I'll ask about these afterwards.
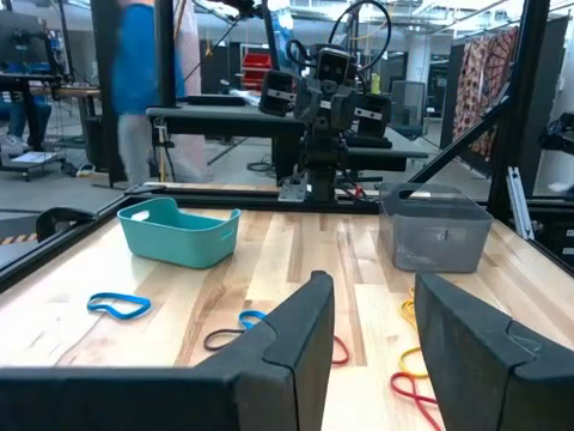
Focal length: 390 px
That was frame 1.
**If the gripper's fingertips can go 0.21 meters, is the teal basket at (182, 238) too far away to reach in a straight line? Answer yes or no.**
Yes.

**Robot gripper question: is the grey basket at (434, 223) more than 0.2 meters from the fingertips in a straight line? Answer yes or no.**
Yes.

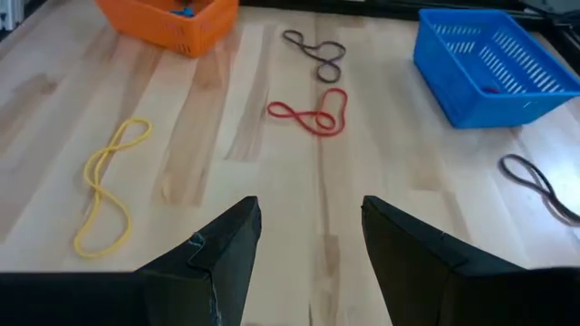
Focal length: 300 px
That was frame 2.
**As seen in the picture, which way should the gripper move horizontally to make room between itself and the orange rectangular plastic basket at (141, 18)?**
Right.

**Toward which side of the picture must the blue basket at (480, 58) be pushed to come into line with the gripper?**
Left.

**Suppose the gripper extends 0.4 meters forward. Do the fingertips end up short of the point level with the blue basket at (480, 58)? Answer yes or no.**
No.

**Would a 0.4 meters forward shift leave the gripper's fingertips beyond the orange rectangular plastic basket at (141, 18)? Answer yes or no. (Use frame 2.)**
Yes.

